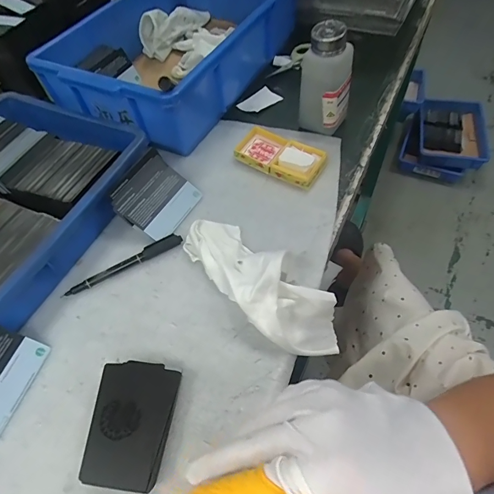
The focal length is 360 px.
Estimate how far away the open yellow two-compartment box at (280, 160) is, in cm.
45.6
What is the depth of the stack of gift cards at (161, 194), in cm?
40.9
